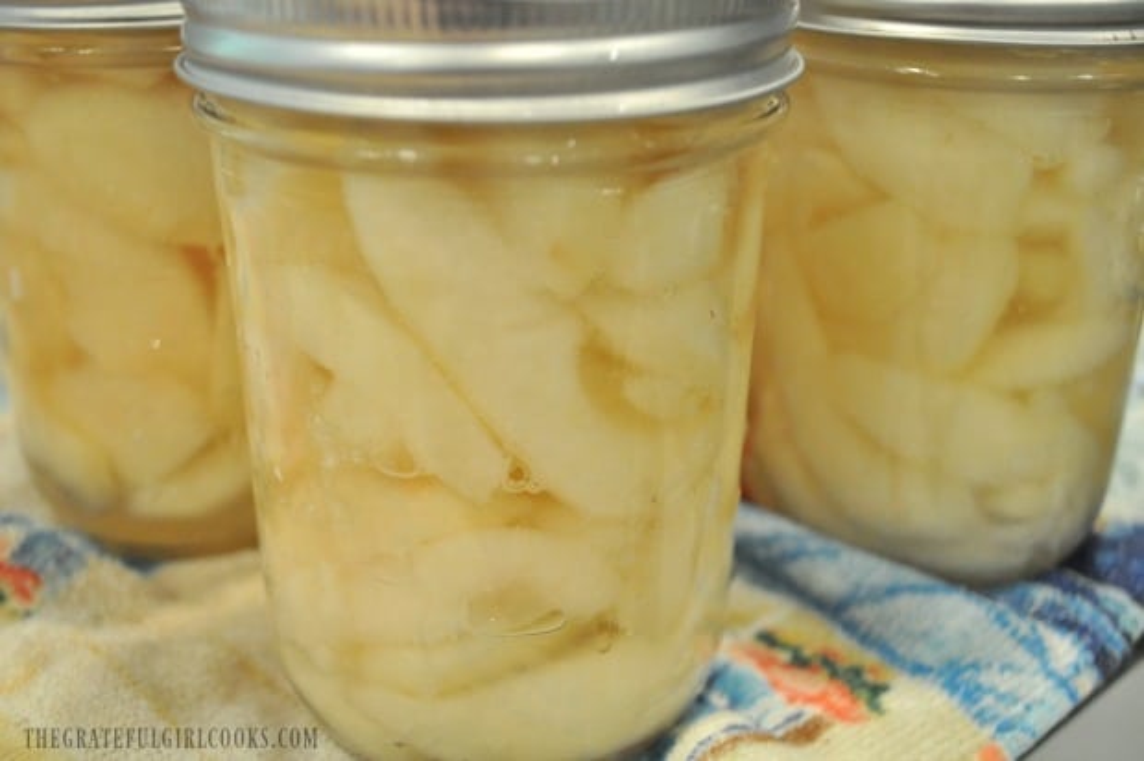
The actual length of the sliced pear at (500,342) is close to 2.4 in.
